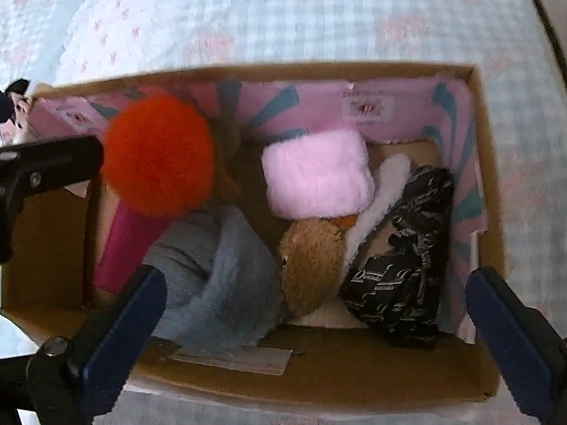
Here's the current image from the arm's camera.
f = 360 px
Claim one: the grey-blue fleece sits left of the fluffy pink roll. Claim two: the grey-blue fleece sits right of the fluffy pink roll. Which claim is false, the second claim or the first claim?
the second claim
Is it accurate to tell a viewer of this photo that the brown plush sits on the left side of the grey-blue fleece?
no
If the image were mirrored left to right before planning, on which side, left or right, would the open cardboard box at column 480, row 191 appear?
left
